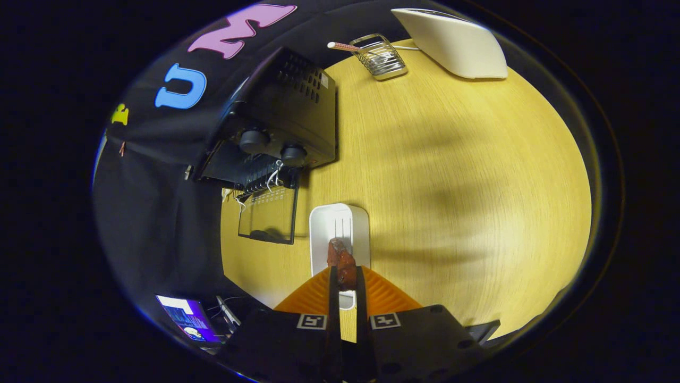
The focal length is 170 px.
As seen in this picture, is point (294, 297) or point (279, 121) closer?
point (294, 297)

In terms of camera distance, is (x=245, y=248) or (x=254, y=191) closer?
(x=254, y=191)

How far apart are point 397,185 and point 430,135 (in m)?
0.096

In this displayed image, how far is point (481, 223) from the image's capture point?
0.513 ft

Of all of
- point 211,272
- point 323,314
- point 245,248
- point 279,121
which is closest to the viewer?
point 323,314

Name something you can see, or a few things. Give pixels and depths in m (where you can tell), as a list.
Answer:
- white tray [340, 226]: 0.255 m
- small wire basket [380, 56]
- toaster oven [289, 115]: 0.197 m
- pale wooden table [452, 175]: 0.186 m

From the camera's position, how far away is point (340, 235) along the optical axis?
0.252 metres

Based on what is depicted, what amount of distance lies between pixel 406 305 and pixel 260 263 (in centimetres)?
44.9

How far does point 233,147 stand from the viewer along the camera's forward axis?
1.322ft

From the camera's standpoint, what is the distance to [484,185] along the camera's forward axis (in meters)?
0.159

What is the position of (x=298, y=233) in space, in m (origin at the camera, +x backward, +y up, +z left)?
(-0.327, -0.078, 0.091)

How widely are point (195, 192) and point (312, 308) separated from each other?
46.57 inches

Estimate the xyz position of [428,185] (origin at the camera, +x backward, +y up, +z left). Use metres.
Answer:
(-0.203, 0.019, -0.106)

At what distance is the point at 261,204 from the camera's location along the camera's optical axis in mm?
419

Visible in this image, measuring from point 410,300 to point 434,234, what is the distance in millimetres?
129

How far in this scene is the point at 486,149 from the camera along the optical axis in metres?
0.158

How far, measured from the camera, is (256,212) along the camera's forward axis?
1.415 feet

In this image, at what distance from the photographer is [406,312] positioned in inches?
2.60
